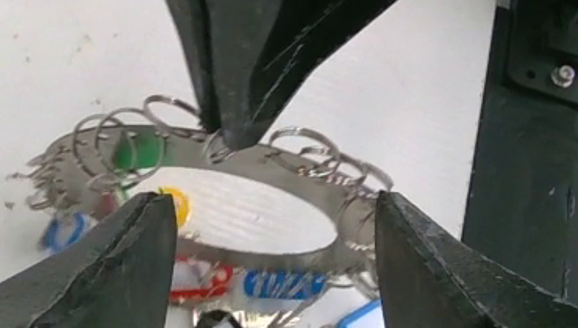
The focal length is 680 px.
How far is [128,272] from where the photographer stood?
4.19 inches

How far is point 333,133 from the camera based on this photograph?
0.404 metres

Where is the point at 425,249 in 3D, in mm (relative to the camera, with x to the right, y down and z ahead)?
(21, 13, 108)

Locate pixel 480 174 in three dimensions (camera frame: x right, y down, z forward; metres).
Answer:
(0.113, 0.006, 0.403)

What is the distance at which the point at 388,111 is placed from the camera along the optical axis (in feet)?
1.361

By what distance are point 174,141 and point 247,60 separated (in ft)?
0.186

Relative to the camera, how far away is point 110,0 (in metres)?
0.416

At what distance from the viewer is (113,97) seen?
15.44 inches

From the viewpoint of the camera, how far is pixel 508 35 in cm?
44.4

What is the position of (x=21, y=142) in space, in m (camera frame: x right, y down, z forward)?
(-0.149, -0.012, 0.375)

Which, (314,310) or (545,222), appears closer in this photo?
(314,310)

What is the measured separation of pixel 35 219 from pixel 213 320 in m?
0.109

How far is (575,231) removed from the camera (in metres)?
0.397

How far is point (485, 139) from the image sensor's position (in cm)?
41.3

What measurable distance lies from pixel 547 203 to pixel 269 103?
277 millimetres

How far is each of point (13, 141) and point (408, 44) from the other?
24.7 centimetres

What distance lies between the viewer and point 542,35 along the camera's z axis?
440 millimetres
